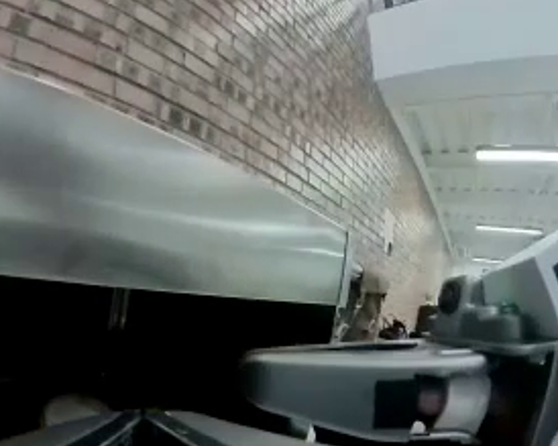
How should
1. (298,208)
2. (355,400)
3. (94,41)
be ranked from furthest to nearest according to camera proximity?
(94,41)
(298,208)
(355,400)

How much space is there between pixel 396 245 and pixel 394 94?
1.27 meters

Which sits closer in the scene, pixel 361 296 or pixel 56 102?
pixel 56 102

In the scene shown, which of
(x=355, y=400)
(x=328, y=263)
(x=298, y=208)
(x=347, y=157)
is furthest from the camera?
(x=347, y=157)

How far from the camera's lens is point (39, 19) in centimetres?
47.5

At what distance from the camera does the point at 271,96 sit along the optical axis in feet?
3.99

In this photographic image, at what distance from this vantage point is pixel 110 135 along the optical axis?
0.12 metres

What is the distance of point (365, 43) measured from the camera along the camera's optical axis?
2.43 m

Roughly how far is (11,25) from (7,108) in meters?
0.66

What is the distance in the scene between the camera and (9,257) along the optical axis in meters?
0.08

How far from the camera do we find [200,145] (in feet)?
2.89

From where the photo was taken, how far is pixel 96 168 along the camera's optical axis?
109 mm

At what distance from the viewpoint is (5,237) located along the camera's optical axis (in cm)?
7.7

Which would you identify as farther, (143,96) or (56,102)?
(143,96)

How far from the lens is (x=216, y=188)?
0.17 metres

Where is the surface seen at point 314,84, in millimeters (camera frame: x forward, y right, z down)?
(1562, 202, -665)

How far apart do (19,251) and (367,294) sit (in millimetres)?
516

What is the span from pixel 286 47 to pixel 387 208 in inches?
67.47

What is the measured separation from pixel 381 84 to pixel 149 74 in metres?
2.26

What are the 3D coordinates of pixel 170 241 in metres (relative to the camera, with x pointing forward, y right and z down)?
(0.143, -0.051, 0.008)

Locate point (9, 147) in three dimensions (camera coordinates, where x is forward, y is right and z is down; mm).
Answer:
(78, -89, -31)

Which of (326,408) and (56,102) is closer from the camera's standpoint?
(56,102)

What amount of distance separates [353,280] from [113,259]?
1.124 ft
